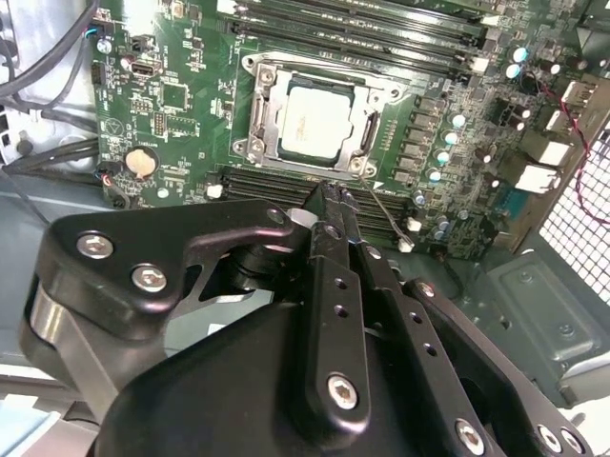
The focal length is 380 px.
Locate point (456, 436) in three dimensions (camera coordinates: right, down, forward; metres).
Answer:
(0.026, 0.035, 0.062)

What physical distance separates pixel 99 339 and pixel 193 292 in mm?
28

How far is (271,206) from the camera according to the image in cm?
11.4

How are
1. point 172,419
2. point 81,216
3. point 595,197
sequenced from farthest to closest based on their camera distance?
point 595,197 → point 81,216 → point 172,419

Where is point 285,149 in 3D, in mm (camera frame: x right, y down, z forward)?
(-12, -52, 256)

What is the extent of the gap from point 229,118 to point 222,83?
2.3 cm

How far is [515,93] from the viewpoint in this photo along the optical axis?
0.243m

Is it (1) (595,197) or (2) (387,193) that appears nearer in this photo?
(1) (595,197)

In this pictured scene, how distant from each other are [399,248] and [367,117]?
102mm

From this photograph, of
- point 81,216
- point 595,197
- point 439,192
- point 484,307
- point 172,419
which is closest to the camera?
point 172,419

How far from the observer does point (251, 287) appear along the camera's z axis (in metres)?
0.108

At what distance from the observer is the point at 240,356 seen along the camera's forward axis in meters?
0.068

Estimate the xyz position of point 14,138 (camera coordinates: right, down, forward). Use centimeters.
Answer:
(-20.5, -6.3, 26.5)

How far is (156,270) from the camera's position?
2.83 inches

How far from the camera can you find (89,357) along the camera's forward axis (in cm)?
6.5

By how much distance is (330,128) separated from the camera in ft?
0.809

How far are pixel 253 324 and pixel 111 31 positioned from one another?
224 millimetres

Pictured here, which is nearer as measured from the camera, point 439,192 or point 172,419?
point 172,419

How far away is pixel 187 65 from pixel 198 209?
0.173m

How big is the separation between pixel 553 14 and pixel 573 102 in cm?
5.3

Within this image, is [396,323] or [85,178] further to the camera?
[85,178]

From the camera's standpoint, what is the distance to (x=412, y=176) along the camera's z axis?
0.274 metres

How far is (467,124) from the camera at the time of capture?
25.4 centimetres
